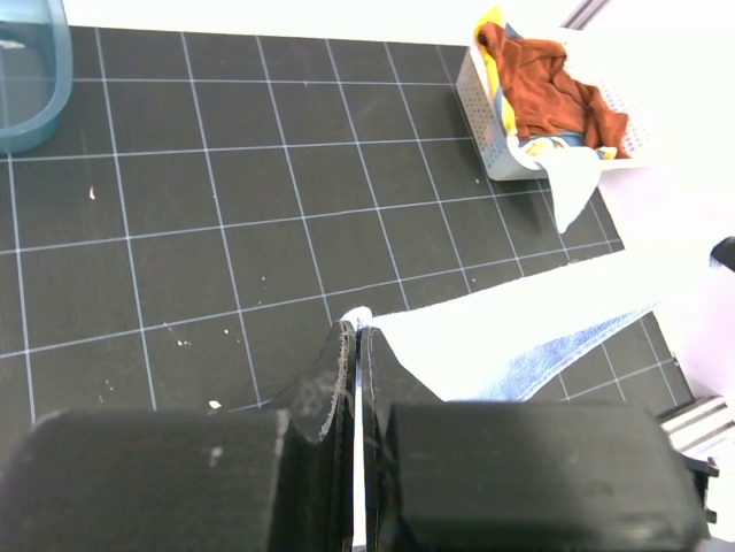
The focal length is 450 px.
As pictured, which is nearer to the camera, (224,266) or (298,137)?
(224,266)

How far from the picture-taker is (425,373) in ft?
0.54

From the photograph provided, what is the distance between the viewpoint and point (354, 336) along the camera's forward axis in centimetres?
13.0

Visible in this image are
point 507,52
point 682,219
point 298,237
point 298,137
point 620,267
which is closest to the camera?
point 620,267

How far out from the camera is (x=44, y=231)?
480 millimetres

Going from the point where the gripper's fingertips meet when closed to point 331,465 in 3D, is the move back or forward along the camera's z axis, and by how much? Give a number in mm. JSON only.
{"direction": "back", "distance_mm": 100}

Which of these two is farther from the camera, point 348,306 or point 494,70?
point 494,70

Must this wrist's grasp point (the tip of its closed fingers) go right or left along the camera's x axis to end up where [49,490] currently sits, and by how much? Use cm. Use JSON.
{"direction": "left", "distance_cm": 1.8}

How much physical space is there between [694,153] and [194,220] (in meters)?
0.78

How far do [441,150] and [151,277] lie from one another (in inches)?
18.26

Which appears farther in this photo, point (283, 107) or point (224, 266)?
point (283, 107)

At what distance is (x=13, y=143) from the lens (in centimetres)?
46.9

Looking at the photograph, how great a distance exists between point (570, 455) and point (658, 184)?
0.92 m

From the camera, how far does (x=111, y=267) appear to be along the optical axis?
1.614 ft

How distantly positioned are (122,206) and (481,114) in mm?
524

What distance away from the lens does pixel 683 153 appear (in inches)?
29.38

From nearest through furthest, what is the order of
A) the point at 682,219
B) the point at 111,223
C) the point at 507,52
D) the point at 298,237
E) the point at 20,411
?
the point at 20,411 → the point at 111,223 → the point at 298,237 → the point at 507,52 → the point at 682,219

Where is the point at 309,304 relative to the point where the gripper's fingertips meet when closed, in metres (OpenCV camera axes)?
(-0.069, 0.013, 0.408)

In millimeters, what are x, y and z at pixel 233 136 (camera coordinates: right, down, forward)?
(-179, -188, 596)

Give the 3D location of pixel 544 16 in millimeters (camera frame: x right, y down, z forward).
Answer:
(333, -493, 842)

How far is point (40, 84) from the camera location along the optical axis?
52.5 centimetres

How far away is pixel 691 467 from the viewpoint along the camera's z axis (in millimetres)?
494

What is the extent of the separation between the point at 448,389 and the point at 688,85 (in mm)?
814

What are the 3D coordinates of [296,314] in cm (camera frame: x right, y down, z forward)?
(-8.7, 4.4, 54.8)

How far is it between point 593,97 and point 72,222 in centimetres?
81.5

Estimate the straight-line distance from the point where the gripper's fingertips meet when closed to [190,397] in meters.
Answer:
0.39

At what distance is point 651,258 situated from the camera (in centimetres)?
22.6
